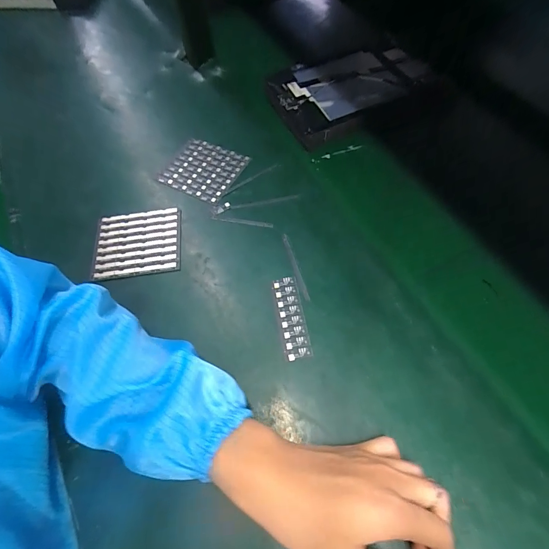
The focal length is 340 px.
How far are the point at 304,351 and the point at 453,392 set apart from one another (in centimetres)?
14.9

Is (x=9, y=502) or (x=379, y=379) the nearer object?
(x=9, y=502)

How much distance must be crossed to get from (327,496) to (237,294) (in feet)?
0.736

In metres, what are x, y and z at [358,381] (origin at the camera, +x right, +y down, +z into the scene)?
(0.085, 0.108, 0.348)

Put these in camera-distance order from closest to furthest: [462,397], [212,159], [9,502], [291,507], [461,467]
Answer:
[291,507] → [9,502] → [461,467] → [462,397] → [212,159]

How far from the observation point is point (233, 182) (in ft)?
1.542

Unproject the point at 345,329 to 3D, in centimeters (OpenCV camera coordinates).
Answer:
(7.7, 5.9, 37.2)

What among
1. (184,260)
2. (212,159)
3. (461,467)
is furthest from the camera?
(212,159)

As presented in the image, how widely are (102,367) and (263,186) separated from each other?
11.69 inches

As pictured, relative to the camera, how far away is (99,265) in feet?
1.399

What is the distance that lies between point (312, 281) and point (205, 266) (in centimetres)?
13.2

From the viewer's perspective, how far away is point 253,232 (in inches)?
17.36

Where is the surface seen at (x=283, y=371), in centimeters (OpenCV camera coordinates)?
(0.9, 9.9, 35.2)

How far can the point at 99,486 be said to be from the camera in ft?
1.046

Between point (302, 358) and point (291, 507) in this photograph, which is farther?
point (302, 358)

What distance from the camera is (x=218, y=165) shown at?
1.610 ft

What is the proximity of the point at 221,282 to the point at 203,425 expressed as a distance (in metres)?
0.188

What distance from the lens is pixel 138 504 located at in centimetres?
31.7

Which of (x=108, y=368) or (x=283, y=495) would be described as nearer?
(x=283, y=495)

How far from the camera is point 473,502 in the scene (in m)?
0.288

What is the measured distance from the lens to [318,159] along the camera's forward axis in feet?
1.607

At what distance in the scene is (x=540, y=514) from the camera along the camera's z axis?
11.17 inches

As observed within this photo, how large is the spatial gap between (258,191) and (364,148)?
6.88 inches
